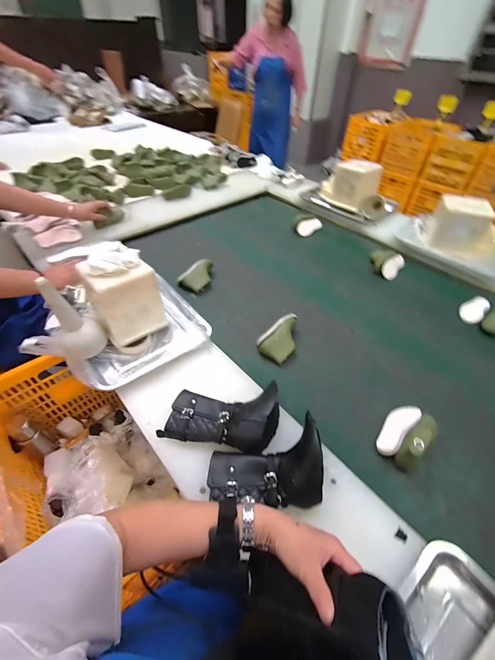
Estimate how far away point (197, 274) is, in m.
0.922
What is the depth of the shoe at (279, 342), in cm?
76.5
